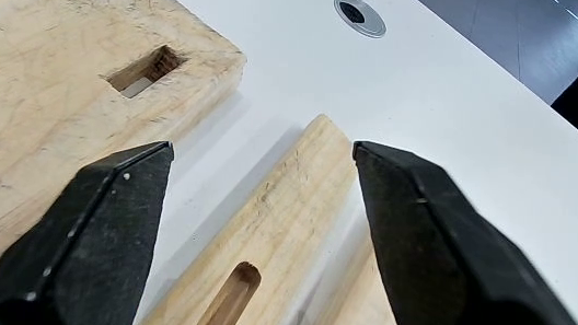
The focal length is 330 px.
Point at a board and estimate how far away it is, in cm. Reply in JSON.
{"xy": [212, 324], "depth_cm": 11.0}
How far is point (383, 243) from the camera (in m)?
0.082
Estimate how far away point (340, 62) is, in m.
0.265
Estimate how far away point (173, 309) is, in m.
0.106
